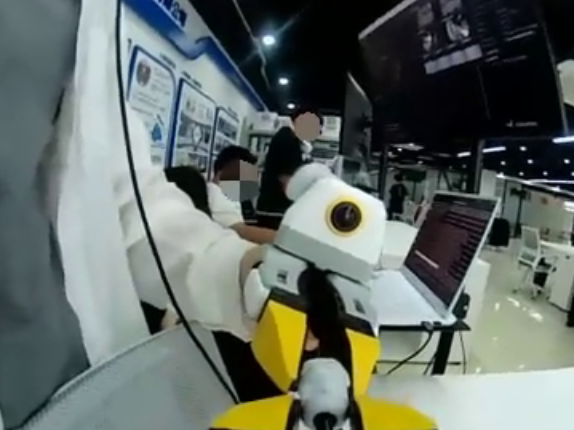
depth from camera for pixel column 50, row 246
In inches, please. 8.0
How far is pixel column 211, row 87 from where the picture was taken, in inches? 126.8
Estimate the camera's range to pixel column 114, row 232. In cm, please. 28.7
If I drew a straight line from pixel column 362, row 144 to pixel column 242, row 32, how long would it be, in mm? 2670
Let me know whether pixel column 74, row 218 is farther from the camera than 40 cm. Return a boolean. false
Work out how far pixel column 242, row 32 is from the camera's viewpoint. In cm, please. 338.4
